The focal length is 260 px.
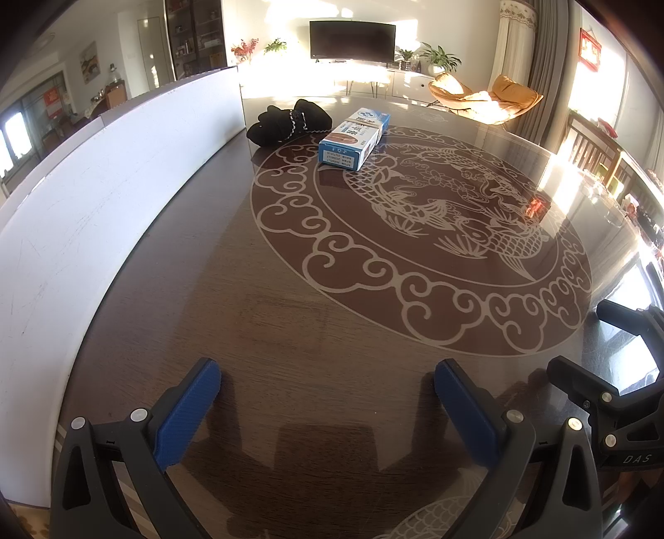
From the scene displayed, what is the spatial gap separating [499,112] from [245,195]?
2009 millimetres

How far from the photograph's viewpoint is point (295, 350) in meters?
0.122

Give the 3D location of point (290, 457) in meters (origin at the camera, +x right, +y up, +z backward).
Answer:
(-0.015, -0.074, -0.092)

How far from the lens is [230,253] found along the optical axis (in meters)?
0.160

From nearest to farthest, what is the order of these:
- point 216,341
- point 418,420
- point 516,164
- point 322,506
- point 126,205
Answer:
point 322,506
point 418,420
point 216,341
point 126,205
point 516,164

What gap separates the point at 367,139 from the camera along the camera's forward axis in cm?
21.6

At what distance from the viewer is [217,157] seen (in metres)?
0.251

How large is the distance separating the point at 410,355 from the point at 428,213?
4.68 inches

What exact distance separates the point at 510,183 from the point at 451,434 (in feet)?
0.953

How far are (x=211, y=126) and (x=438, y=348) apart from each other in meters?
0.311

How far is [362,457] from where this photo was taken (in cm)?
9.2

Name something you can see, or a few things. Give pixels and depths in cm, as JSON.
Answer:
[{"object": "round table", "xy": [290, 311], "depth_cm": 13.5}]

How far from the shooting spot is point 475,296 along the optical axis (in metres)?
0.140

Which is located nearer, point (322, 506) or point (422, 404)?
point (322, 506)

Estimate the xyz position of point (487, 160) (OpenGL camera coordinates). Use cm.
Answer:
(22.0, 17.3, -26.4)

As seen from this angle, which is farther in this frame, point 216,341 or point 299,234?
point 299,234

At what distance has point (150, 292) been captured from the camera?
0.142 meters

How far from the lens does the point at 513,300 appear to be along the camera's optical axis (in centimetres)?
13.7
